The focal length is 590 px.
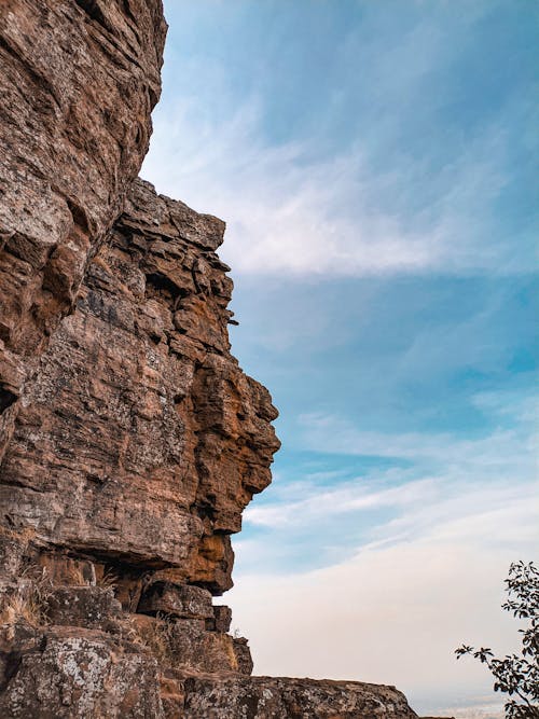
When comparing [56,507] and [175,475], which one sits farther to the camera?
[175,475]

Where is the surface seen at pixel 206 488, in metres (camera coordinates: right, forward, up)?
(-1.84, 17.11, -3.78)

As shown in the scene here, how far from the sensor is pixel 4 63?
29.6 ft

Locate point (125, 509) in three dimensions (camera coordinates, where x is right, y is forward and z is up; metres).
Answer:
(-3.47, 14.11, -3.61)

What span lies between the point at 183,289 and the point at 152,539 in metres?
8.21

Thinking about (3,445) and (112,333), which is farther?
(112,333)

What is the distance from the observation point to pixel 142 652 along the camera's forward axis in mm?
7473

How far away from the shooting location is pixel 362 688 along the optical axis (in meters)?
8.19

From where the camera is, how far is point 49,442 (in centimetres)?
1311

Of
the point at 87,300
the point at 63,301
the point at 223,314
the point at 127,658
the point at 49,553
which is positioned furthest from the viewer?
the point at 223,314

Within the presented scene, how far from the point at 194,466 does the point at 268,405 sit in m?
4.04

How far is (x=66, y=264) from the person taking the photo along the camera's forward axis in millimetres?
9578

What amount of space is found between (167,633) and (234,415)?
695 centimetres

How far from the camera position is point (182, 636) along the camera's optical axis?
13.5 meters

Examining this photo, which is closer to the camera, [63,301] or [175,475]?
[63,301]

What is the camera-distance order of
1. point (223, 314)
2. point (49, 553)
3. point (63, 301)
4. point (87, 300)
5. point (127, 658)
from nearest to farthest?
point (127, 658) < point (63, 301) < point (49, 553) < point (87, 300) < point (223, 314)

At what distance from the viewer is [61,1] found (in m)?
10.8

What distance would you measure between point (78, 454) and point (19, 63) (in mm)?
8158

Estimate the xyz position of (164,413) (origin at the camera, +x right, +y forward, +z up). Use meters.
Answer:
(-2.93, 16.30, -1.50)

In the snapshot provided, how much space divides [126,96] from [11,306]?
18.1ft

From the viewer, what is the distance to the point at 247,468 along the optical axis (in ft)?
62.4

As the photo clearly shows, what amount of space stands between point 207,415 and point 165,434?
212 centimetres

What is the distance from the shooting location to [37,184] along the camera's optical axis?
8.95 metres
